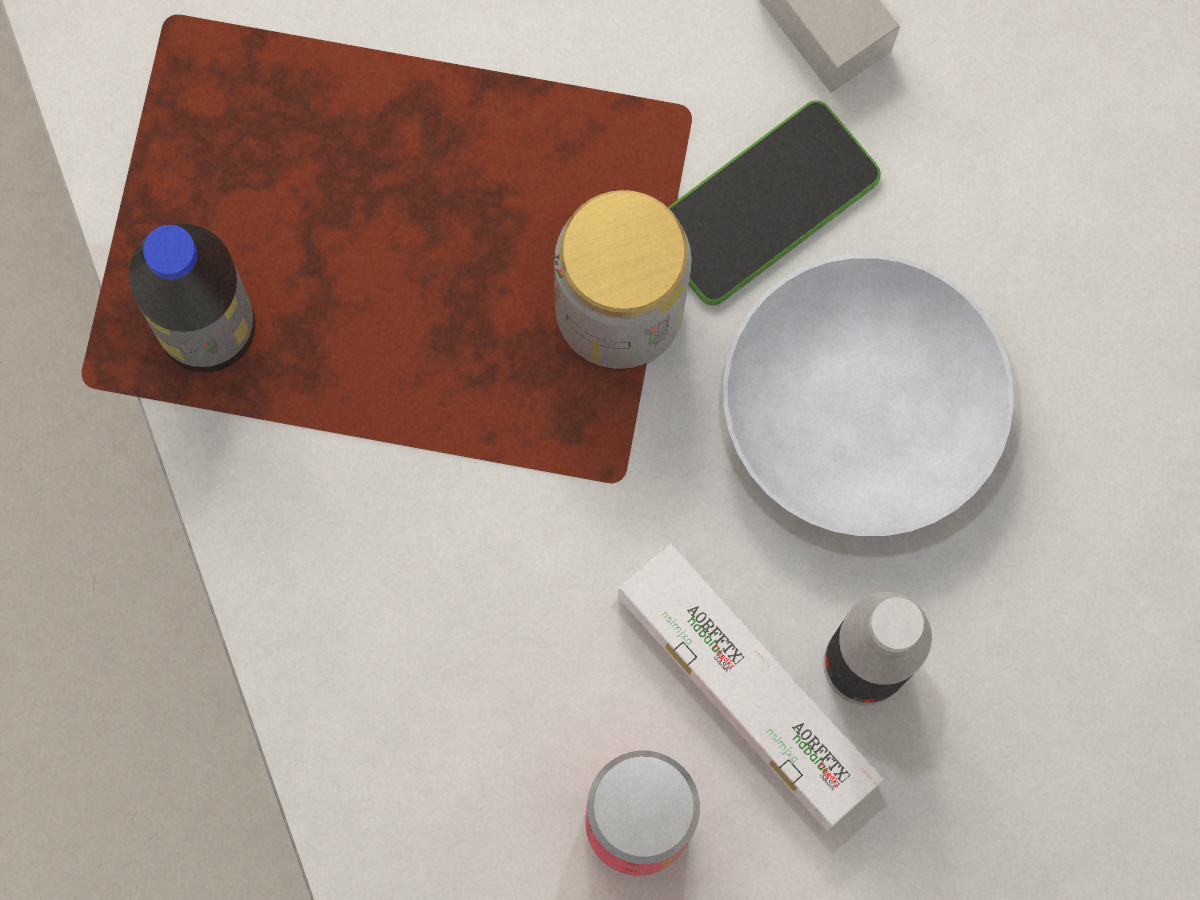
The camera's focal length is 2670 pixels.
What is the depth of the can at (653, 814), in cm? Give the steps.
Physical size ≈ 6.5 cm
Opposite edges: (587, 804), (697, 822)
Size in the image = √((697 − 587)² + (822 − 804)²) = 111 px
Distance = focal length × physical size / size in the image = 2670 × 6.5 / 111 = 156.4 cm
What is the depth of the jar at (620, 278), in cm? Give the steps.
Physical size ≈ 8.1 cm
Opposite edges: (555, 273), (687, 285)
Size in the image = √((687 − 555)² + (285 − 273)²) = 133 px
Distance = focal length × physical size / size in the image = 2670 × 8.1 / 133 = 162.6 cm
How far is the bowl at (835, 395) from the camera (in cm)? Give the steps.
Physical size ≈ 18.4 cm
Opposite edges: (723, 395), (1012, 395)
Size in the image = 1012 − 723 = 289 px
Distance = focal length × physical size / size in the image = 2670 × 18.4 / 289 = 170.0 cm
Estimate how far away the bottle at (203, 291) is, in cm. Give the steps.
Physical size ≈ 6.1 cm
Opposite edges: (147, 320), (238, 274)
Size in the image = √((238 − 147)² + (320 − 274)²) = 102 px
Distance = focal length × physical size / size in the image = 2670 × 6.1 / 102 = 159.7 cm
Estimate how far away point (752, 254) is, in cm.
174.9
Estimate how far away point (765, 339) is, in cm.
172.3
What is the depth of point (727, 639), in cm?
166.7
